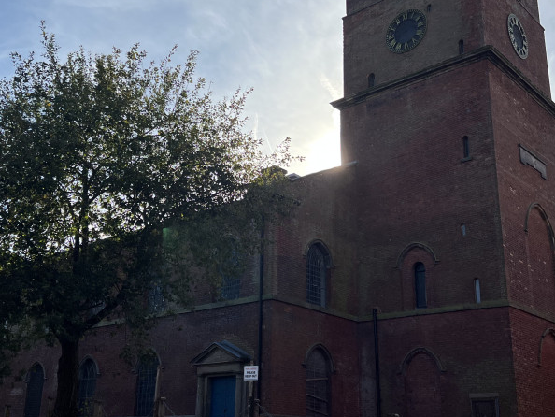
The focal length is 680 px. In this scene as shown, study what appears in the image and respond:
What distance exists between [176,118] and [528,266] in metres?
13.6

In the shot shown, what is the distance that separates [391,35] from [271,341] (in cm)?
1424

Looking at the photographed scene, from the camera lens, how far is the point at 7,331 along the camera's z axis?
1821 centimetres

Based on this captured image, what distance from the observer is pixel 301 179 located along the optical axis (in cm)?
2508

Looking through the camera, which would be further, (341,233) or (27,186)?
(341,233)

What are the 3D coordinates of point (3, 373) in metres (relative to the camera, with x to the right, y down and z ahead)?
(-7.50, 4.51, 18.40)

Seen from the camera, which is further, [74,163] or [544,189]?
[544,189]

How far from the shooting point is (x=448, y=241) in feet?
79.9

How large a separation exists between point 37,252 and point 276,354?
27.8 feet

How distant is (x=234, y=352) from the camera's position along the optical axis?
22675 millimetres

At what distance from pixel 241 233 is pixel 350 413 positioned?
8.88 m

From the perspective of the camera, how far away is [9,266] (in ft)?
57.0

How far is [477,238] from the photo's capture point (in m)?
23.6

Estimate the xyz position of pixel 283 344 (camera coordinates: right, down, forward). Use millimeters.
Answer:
(194, 4492, 22498)

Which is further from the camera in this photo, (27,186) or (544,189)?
(544,189)

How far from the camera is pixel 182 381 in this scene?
24.6 metres

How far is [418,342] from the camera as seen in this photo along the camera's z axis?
24079 mm

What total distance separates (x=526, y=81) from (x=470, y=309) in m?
10.3

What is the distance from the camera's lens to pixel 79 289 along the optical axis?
1695cm

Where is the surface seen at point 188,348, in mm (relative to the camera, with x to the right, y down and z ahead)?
(-3289, 5135, 24926)

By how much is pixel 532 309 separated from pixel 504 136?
6308mm
